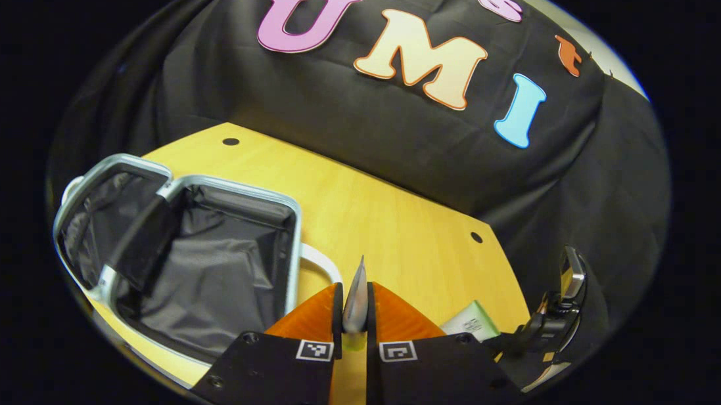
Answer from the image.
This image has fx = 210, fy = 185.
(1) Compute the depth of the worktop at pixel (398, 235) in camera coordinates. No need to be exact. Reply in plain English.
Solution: Around 47 centimeters.
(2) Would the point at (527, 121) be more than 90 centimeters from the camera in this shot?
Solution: no
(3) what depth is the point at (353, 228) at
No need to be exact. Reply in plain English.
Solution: About 44 centimeters.
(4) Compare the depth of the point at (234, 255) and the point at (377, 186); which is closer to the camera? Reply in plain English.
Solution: That would be the point at (234, 255).
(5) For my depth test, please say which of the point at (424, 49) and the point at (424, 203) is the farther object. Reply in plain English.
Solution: I think the point at (424, 203).
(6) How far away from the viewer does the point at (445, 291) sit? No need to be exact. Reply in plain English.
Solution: Somewhere near 37 centimeters.
